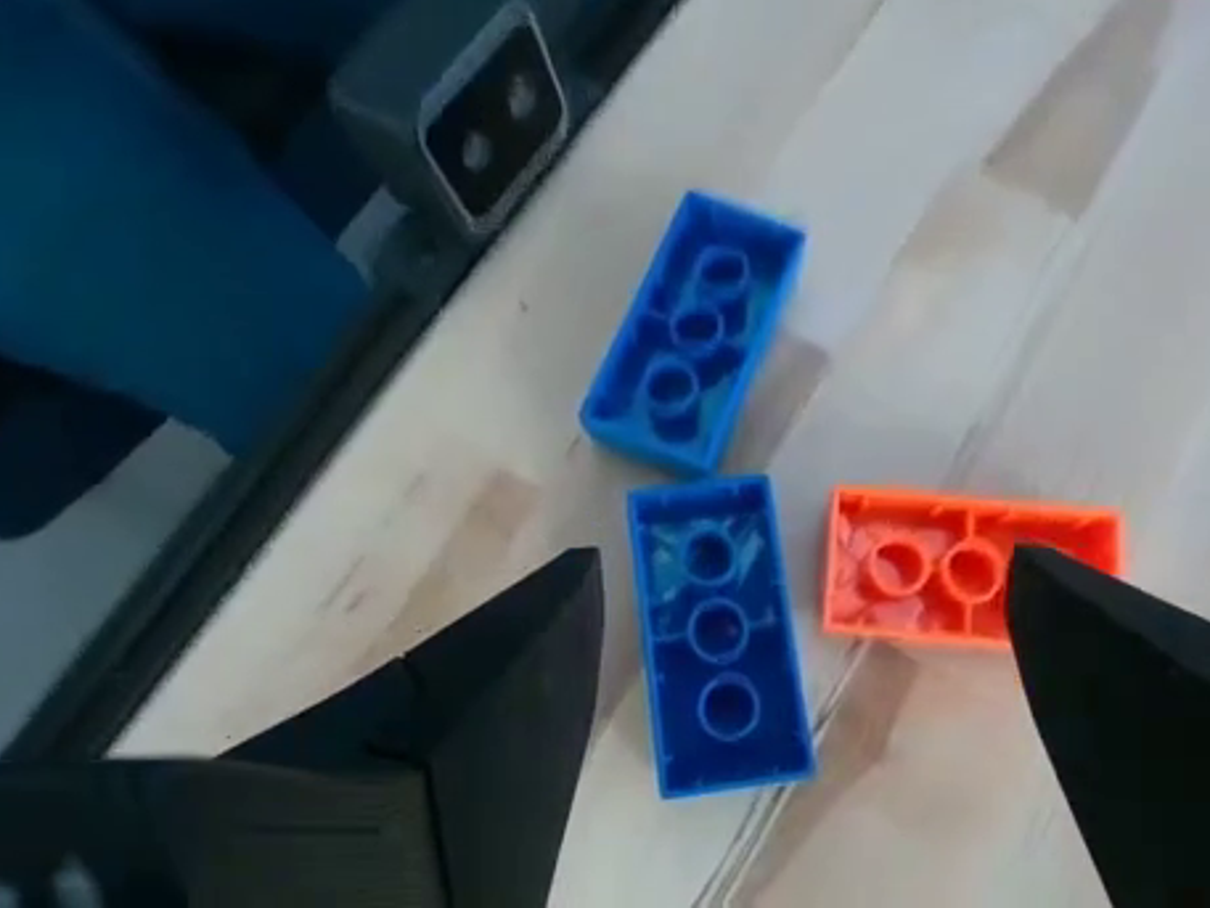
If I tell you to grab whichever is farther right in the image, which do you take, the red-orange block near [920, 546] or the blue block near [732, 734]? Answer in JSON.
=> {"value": "the red-orange block"}
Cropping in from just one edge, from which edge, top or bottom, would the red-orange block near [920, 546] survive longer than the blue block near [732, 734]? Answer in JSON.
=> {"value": "bottom"}
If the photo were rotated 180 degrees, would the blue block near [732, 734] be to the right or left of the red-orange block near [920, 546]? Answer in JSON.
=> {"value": "right"}
